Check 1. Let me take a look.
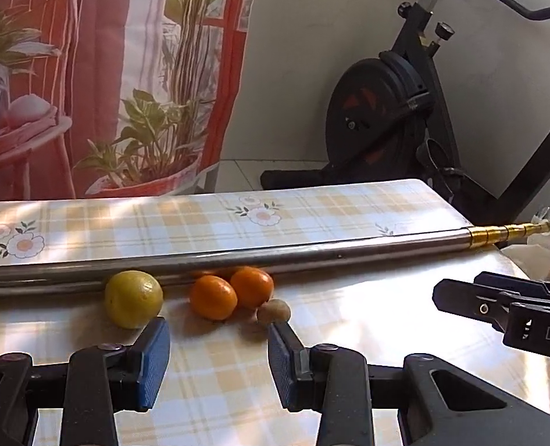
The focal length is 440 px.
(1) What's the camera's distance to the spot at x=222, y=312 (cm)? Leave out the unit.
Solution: 35.5
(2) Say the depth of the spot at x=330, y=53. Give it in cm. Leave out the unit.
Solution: 150.7
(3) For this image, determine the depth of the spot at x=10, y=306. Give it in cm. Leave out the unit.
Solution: 31.1
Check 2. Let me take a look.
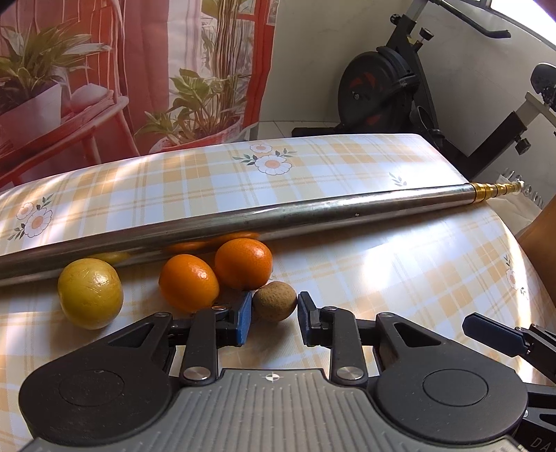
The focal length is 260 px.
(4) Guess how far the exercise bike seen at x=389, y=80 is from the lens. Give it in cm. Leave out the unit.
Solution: 82.6
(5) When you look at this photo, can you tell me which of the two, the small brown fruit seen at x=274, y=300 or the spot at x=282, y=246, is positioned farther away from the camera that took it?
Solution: spot at x=282, y=246
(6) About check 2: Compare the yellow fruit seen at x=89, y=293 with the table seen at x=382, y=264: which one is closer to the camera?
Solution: yellow fruit
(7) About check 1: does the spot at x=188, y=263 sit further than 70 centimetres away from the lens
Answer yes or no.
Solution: No.
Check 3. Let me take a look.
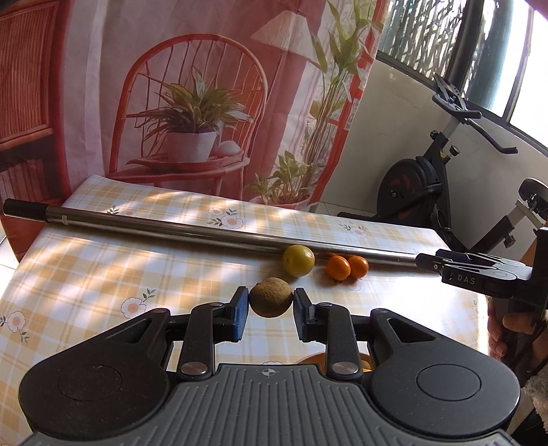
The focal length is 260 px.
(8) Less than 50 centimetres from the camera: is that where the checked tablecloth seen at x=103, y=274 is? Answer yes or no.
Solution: Yes.
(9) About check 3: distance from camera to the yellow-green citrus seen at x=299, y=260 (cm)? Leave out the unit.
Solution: 35.8
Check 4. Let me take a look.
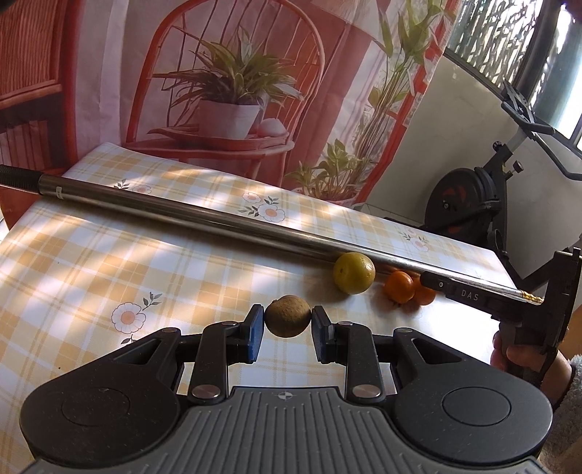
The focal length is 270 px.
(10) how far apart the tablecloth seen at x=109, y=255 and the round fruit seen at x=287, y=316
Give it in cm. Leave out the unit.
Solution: 20.9
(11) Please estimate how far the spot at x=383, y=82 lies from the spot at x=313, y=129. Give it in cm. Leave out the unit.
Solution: 28.2
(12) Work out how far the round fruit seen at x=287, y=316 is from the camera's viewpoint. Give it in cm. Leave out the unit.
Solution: 13.9
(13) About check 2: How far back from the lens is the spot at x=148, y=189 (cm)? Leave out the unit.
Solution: 23.1
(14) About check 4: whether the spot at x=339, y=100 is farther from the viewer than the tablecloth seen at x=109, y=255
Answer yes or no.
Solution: Yes.
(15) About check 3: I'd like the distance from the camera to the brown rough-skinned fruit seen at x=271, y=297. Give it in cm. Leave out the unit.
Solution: 14.0
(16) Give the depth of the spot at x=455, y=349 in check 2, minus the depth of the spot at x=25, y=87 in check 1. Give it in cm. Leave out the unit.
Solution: -51.5
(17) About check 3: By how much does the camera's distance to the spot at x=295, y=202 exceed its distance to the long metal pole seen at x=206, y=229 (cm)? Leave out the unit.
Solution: 69.8
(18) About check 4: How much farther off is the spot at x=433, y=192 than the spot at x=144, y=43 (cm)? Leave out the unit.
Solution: 102.1
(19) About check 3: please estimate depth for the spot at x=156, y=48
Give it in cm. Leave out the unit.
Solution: 39.1
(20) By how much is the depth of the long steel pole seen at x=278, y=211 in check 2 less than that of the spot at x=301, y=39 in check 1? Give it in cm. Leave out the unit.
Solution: 124.0
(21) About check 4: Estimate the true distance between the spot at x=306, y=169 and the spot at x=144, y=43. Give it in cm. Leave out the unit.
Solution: 58.5
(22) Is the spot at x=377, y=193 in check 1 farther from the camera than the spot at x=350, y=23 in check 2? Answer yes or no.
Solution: No.
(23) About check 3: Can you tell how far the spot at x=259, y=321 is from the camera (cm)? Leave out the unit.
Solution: 30.2
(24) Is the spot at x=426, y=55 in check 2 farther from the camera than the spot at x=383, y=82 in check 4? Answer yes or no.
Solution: Yes.
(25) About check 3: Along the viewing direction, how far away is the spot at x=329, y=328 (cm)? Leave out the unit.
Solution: 8.6
